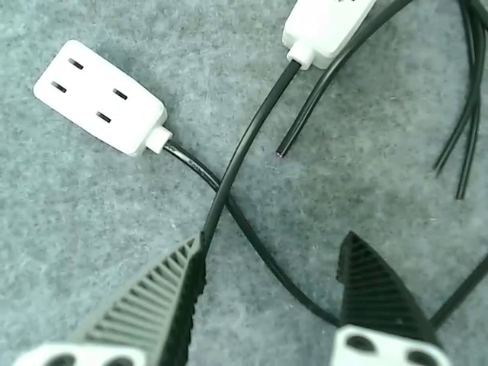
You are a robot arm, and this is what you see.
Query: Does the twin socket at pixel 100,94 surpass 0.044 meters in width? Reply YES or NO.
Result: NO
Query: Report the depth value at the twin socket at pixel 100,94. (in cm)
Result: Close to 12.3 centimeters.
